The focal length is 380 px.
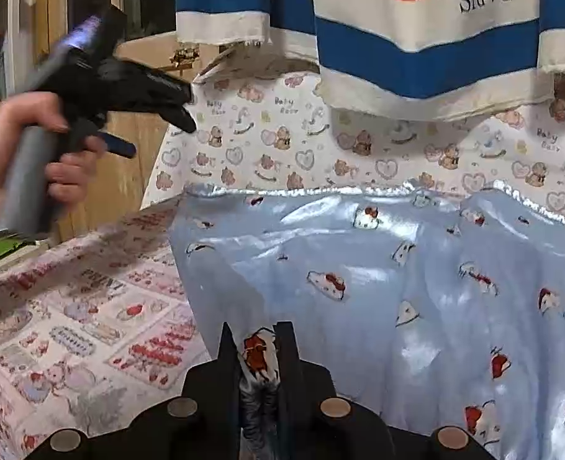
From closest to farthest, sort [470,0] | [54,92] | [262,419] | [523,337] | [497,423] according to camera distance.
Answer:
1. [262,419]
2. [497,423]
3. [523,337]
4. [54,92]
5. [470,0]

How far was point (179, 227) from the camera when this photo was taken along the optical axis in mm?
370

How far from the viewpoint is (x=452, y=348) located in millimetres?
165

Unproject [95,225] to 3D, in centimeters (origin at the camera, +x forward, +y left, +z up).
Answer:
(117.1, 62.6, 1.7)

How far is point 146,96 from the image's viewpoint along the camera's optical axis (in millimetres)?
274

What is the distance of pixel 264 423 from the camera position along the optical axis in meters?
0.104

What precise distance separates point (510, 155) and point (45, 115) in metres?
0.524

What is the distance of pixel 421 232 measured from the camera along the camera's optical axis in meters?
0.305

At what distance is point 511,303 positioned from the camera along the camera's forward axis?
202 millimetres

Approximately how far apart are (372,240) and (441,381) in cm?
16.9

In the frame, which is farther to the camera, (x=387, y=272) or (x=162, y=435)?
(x=387, y=272)

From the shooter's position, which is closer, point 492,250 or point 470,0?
point 492,250

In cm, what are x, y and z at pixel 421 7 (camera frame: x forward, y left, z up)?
(38.3, -17.3, 26.7)

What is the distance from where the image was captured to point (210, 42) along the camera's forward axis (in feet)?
1.627

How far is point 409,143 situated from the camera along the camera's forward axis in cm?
50.6

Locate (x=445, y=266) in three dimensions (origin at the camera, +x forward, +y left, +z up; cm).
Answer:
(25.0, -11.5, -2.5)

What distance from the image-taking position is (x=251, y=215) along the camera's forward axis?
399mm

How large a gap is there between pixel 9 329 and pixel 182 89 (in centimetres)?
23.5

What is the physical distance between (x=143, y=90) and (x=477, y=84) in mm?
396

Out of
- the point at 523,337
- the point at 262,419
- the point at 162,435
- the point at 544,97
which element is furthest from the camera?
the point at 544,97

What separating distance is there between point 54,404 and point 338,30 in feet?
1.515

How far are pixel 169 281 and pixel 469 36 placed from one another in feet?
1.371

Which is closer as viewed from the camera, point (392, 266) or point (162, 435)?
point (162, 435)
